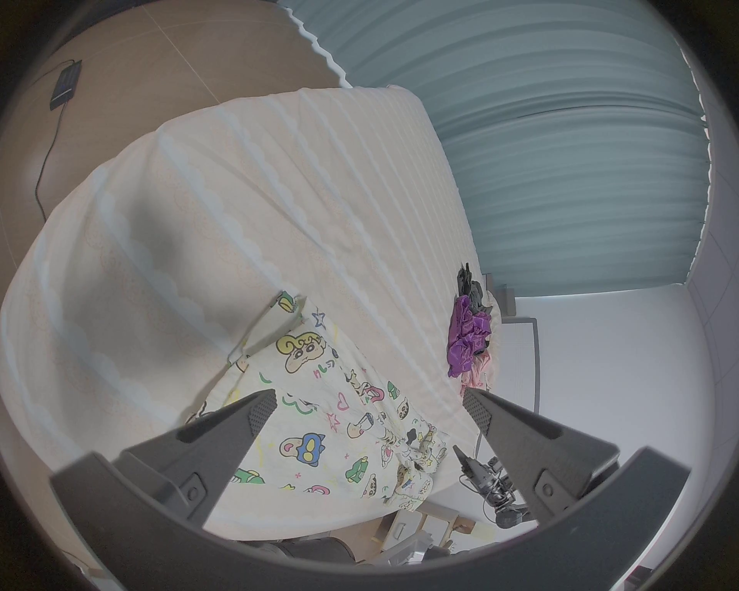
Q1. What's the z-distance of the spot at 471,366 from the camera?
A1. 62.2 cm.

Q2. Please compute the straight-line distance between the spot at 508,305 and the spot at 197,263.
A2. 231.5 cm.

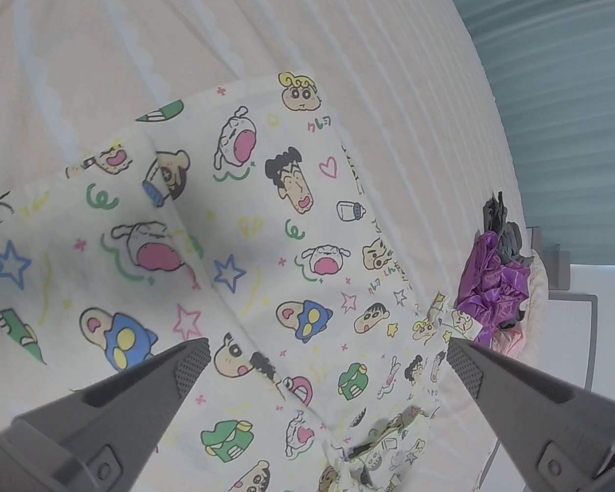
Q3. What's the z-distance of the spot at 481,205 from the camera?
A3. 57.1 cm.

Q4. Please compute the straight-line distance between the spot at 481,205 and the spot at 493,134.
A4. 38.6 cm.

